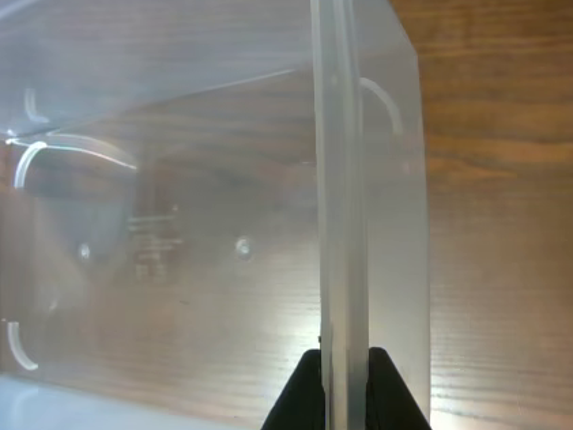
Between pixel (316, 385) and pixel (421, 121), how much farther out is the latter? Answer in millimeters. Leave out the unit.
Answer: 209
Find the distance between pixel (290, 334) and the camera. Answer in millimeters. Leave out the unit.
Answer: 319
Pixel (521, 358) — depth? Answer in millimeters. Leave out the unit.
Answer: 287
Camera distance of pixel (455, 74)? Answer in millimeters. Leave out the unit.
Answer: 278
